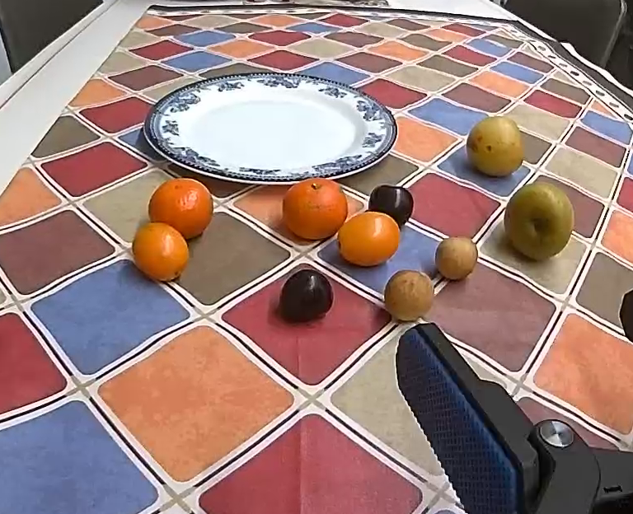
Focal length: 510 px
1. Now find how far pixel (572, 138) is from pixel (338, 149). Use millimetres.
I get 267 mm.
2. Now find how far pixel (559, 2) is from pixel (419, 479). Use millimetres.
I get 1018 mm.
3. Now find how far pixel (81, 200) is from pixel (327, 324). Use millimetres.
I get 203 mm.
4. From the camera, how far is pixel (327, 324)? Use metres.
Looks like 0.270 m.
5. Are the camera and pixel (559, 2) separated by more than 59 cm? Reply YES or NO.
YES
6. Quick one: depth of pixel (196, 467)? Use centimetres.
About 19.9 cm from the camera.
